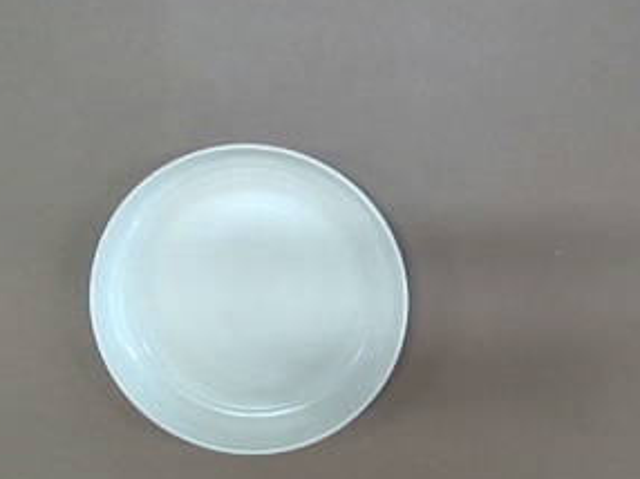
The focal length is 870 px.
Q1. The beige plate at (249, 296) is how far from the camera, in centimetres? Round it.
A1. 56cm.

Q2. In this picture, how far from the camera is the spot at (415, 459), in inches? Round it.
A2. 23in.

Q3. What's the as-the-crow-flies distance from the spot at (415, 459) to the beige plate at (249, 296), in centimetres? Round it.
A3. 15cm.

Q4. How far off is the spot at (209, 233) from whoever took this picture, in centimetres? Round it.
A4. 56cm.

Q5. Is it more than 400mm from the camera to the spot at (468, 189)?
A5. Yep.

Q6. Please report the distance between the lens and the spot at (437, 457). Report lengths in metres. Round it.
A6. 0.57m.

